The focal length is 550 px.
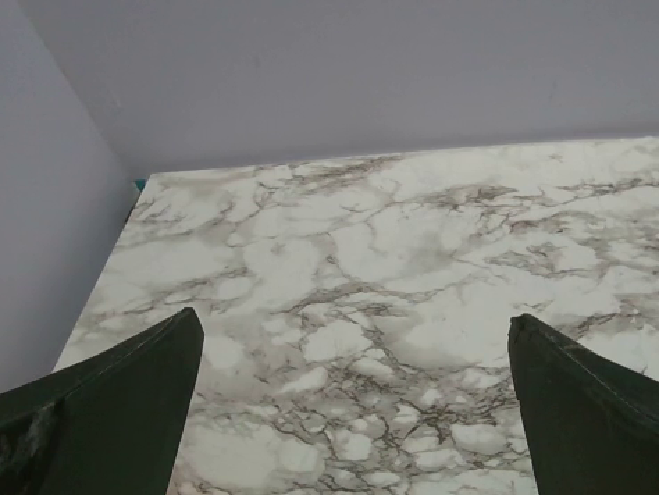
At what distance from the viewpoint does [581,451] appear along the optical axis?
94mm

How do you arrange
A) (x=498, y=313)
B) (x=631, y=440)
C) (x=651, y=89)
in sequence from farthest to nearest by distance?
(x=651, y=89)
(x=498, y=313)
(x=631, y=440)

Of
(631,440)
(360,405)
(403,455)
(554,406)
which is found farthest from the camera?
(360,405)

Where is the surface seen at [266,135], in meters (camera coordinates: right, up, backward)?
(-0.072, 0.130, -0.646)

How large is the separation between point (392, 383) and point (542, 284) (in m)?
0.160

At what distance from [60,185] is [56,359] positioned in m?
0.181

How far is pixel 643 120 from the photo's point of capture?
22.04 inches

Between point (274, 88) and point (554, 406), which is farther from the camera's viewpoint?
point (274, 88)

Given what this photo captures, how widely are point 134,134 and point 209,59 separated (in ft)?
0.491

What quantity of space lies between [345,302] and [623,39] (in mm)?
368

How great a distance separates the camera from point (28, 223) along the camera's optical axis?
552 mm

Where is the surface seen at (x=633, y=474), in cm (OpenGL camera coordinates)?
(4.4, -3.3, -7.5)

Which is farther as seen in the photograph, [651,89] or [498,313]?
[651,89]

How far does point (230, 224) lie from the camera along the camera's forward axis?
0.606 m

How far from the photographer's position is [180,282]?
0.561 m

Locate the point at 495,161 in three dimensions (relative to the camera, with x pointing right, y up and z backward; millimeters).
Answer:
(183, 94, -586)

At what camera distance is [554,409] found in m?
0.109

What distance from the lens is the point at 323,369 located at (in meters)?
0.457

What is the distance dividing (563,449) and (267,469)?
0.344 meters

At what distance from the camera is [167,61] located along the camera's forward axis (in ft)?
1.950

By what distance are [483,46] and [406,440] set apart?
37.9cm

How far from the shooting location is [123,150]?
69.0 cm
